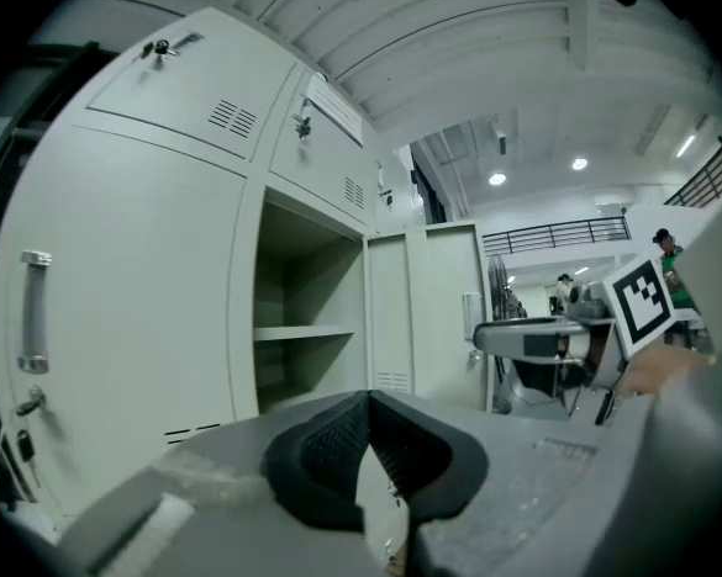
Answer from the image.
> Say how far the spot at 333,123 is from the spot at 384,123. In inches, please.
About 52.0 inches
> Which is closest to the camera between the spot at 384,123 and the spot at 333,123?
The spot at 333,123
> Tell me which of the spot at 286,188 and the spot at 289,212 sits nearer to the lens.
The spot at 286,188
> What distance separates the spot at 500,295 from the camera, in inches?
About 53.7 inches
